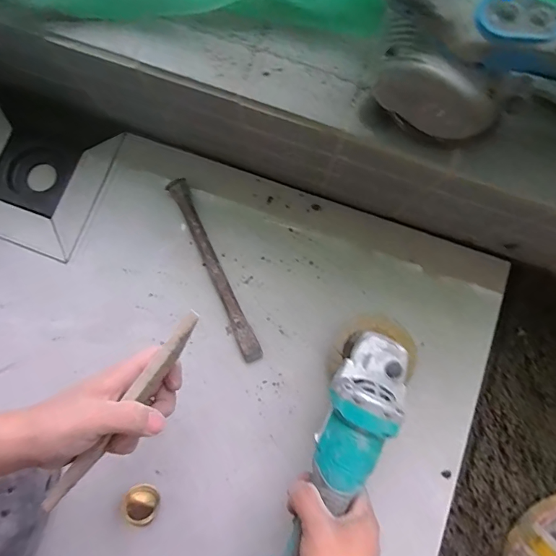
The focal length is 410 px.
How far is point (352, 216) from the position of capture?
1.772 ft

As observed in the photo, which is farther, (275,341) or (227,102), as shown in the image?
(275,341)

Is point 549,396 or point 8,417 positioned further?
point 549,396

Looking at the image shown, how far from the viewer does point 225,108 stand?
15.21 inches

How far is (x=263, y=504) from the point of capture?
1.615 ft

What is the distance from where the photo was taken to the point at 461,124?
329 millimetres

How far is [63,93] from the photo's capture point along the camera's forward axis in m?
0.494

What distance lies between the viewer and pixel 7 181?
0.544m

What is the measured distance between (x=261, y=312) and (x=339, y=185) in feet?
0.607

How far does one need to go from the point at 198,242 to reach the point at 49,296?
0.198 meters

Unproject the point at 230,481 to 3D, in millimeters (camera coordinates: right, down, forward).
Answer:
(-55, 234, 502)

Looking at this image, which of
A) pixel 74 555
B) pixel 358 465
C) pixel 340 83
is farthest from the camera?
pixel 74 555

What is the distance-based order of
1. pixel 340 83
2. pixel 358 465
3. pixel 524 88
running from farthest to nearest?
1. pixel 358 465
2. pixel 340 83
3. pixel 524 88

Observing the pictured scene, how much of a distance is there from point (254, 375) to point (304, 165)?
260 mm

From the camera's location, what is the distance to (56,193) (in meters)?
0.542

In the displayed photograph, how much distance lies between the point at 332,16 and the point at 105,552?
0.612 metres

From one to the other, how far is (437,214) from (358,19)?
0.239 m

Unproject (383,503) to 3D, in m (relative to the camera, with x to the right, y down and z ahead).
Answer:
(0.126, 0.269, 0.525)

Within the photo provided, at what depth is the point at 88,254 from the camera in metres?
0.531

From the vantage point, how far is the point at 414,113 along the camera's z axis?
316 millimetres

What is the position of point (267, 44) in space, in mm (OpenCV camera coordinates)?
(-10, -217, 366)

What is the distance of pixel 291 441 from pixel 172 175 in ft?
1.195
